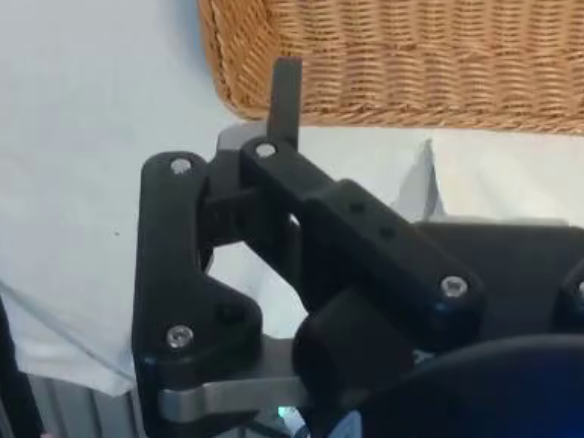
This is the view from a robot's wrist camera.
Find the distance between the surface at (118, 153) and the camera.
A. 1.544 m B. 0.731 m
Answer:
B.
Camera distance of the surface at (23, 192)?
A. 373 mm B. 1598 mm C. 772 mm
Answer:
C.
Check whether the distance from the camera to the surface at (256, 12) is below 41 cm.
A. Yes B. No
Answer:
B.
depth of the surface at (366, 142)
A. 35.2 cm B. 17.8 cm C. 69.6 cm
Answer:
C.
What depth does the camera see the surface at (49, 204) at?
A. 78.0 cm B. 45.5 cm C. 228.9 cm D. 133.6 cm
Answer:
A.
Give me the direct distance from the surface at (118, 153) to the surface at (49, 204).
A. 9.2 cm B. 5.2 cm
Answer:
A.
